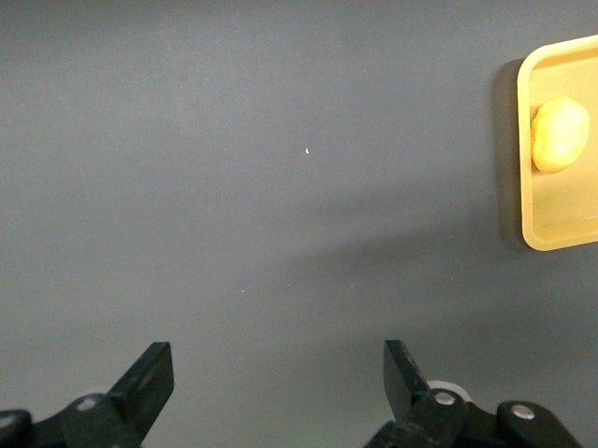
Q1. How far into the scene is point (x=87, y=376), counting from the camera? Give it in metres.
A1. Looks like 0.560 m.

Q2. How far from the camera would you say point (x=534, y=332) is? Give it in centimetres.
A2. Looks like 56.6 cm.

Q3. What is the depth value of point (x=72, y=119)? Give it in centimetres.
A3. Looks like 45.9 cm.

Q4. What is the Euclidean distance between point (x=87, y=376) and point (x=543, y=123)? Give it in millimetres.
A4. Estimated: 739 mm.

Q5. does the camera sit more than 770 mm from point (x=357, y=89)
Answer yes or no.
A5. No

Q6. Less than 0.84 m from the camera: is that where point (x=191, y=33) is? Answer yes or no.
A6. Yes

